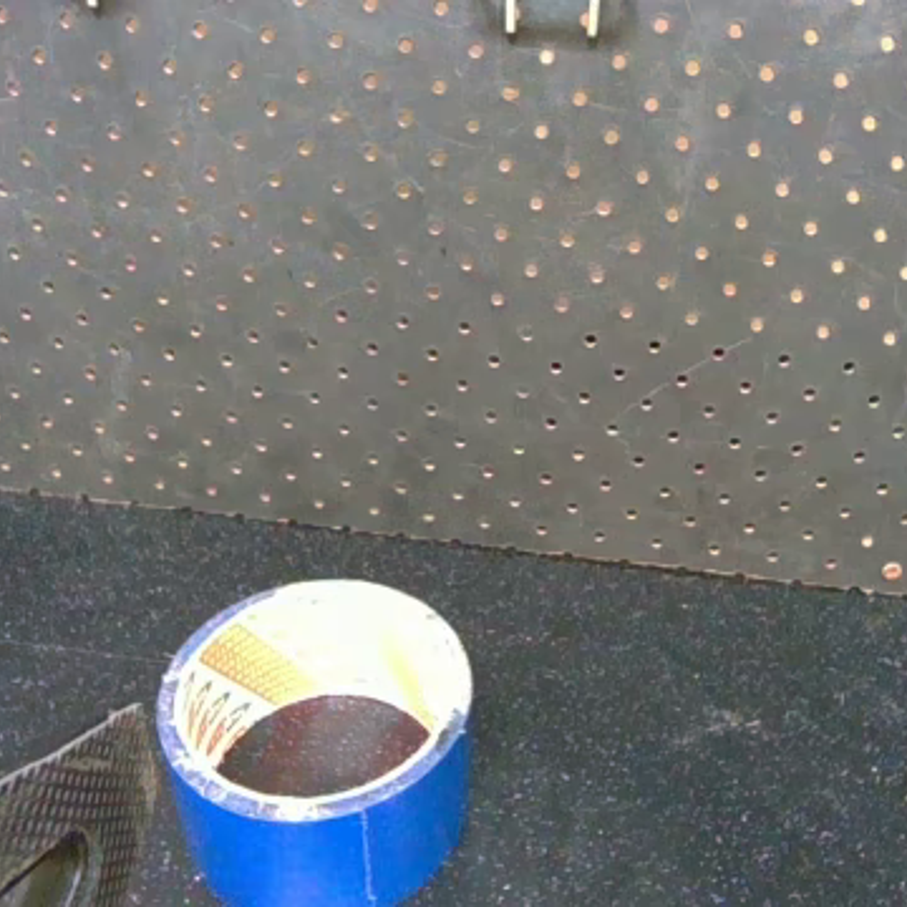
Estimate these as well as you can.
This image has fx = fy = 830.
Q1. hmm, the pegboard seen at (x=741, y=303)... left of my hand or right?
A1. right

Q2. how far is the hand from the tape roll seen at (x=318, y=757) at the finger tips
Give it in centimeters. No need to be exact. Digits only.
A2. 20

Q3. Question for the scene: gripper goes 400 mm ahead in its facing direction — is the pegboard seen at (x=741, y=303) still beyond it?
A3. nope

